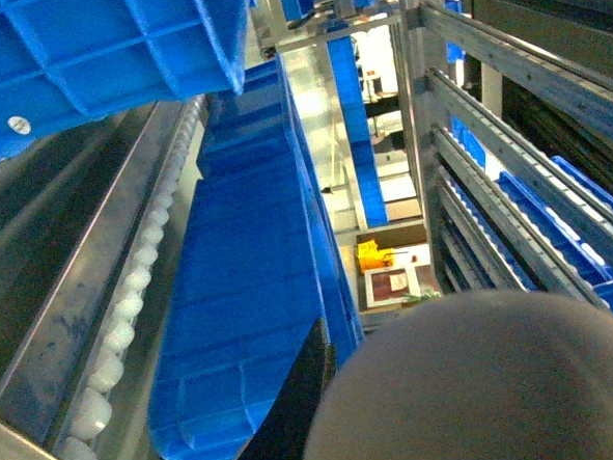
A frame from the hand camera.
Give me the range from the camera to the spot at (299, 364). -> 9.3 centimeters.
Please tell me the depth of the roller lane at (133, 300) as seen from the camera. -> 36.8 centimeters.
Can you tell how far the spot at (294, 308) is from the camera? -> 41.9 centimeters.
Which one is more distant from the lens: the spot at (220, 428) or the spot at (612, 228)? -> The spot at (612, 228).
camera distance: the spot at (489, 368) less than the spot at (548, 77)? Return a boolean. -> True
What's the distance to the spot at (357, 451) from the camera position? -> 6.7 centimeters.
So how far is the roller lane at (133, 300) from the spot at (220, 428)? -> 13.2 centimeters.
